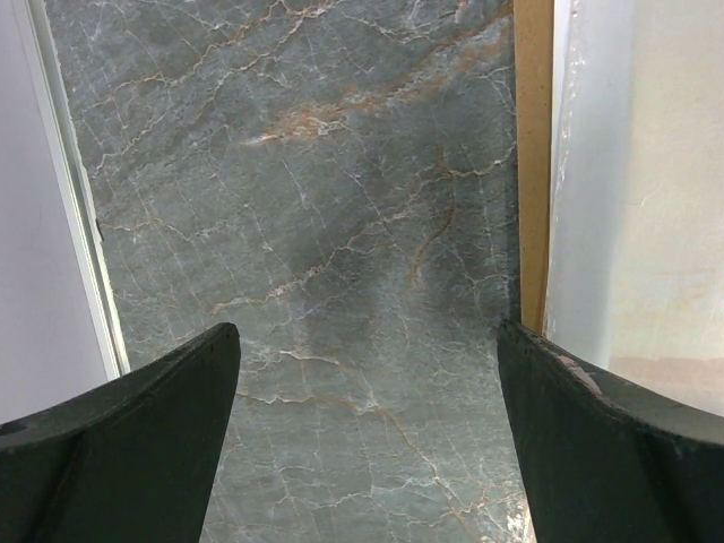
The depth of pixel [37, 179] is 10.5 in.
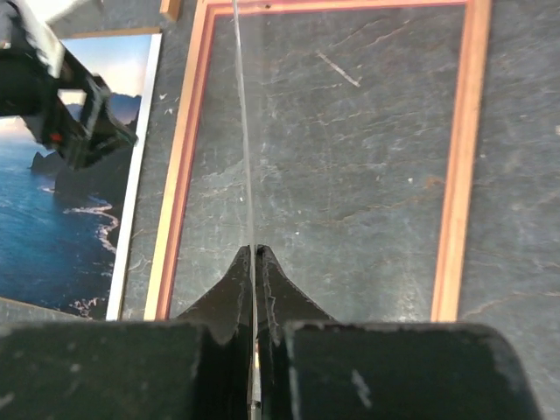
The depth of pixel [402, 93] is 16.5 in.
